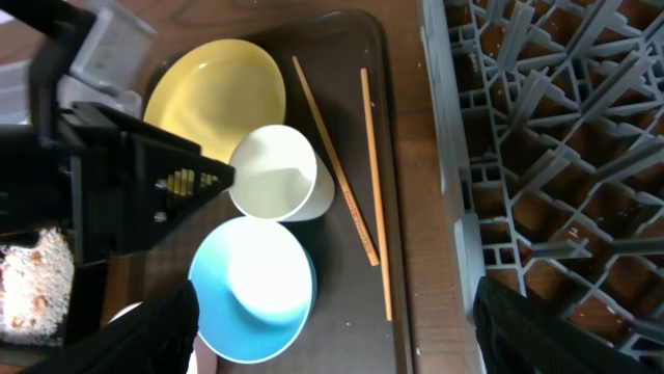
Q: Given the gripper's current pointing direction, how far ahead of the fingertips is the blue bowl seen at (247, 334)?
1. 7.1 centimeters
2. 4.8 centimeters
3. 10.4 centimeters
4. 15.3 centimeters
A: 4. 15.3 centimeters
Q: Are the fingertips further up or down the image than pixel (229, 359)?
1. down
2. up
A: 2. up
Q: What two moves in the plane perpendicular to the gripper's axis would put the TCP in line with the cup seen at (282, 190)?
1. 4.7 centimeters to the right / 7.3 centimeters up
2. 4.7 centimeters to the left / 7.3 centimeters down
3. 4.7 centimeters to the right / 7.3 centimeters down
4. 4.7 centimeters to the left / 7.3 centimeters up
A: 2. 4.7 centimeters to the left / 7.3 centimeters down
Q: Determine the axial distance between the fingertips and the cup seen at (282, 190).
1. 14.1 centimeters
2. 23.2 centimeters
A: 2. 23.2 centimeters
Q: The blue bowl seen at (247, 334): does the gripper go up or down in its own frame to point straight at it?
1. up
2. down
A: 2. down
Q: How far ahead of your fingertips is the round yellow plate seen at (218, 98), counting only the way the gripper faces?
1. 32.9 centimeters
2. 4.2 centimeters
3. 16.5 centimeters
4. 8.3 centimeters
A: 1. 32.9 centimeters
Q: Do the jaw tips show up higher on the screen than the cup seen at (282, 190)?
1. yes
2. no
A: 2. no
